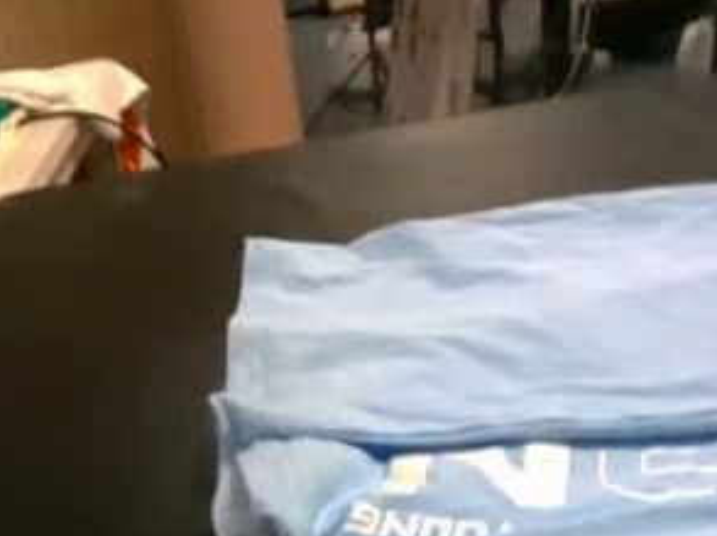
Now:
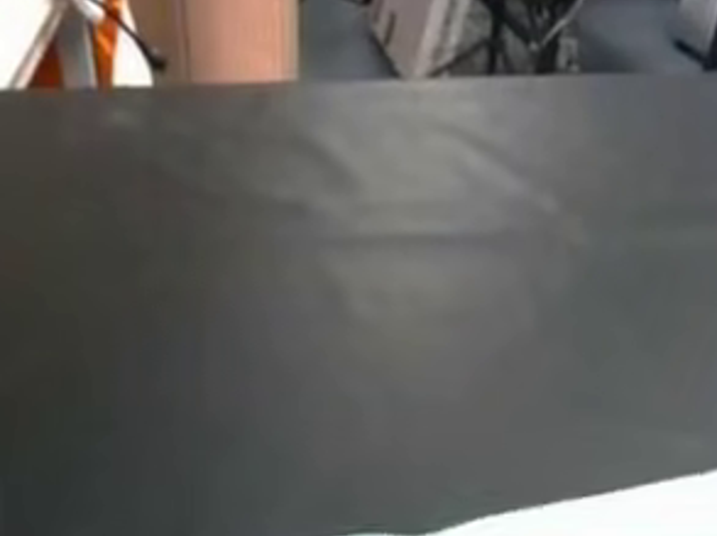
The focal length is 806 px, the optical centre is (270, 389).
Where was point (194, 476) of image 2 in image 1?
[184, 410]
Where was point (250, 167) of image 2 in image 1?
[234, 212]
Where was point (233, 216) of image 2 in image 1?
[219, 246]
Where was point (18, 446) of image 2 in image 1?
[52, 410]
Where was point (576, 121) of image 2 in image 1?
[504, 141]
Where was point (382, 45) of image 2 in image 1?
hidden
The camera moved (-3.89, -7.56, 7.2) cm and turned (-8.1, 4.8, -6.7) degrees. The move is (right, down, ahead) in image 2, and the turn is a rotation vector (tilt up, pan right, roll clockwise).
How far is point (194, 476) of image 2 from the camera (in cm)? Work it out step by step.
In image 1: (184, 410)
Lens distortion: small
Corrected for the turn = (184, 410) rotated by (8.1, -4.8, 6.7) degrees = (119, 281)
Shift in y = 281 − 476 = -195 px
Pixels from centre = 281 − 389 = -108 px
Depth = (focal length × move down − pixels from centre × move ahead) ÷ shift = (806 × (-7.56) − (-108) × 7.2) ÷ (-195) = (-6093.36 − (-777.6)) ÷ (-195) = -5315.76 ÷ (-195) = 27.3 cm
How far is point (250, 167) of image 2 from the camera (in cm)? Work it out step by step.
In image 1: (234, 212)
Lens distortion: small
Corrected for the turn = (234, 212) rotated by (8.1, -4.8, 6.7) degrees = (192, 79)
Shift in y = 79 − 167 = -88 px
Pixels from centre = 79 − 389 = -310 px
Depth = (focal length × move down − pixels from centre × move ahead) ÷ shift = (806 × (-7.56) − (-310) × 7.2) ÷ (-88) = (-6093.36 − (-2232)) ÷ (-88) = -3861.36 ÷ (-88) = 43.9 cm
